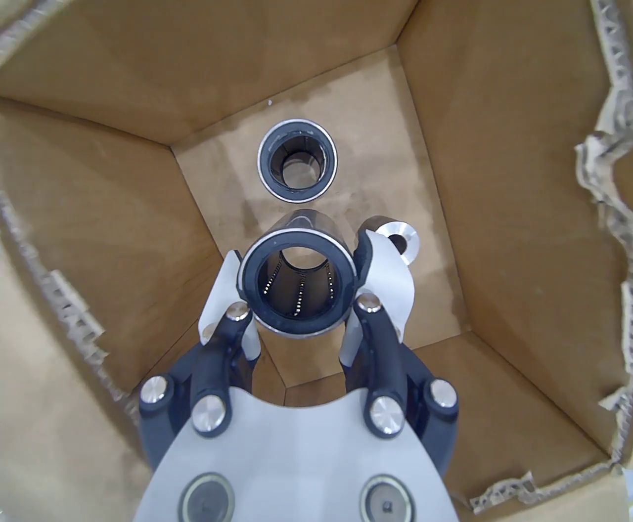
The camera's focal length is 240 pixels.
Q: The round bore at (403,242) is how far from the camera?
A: Roughly 7in.
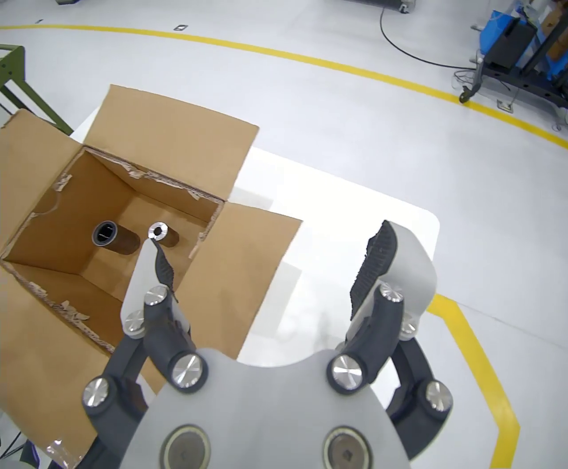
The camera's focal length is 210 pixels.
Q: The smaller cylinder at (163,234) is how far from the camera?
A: Roughly 16in.
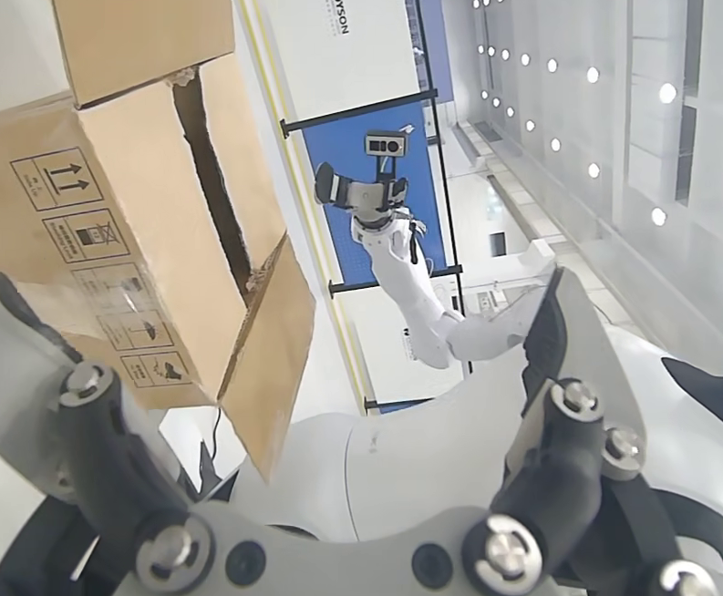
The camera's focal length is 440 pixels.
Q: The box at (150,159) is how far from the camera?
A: Roughly 11in.
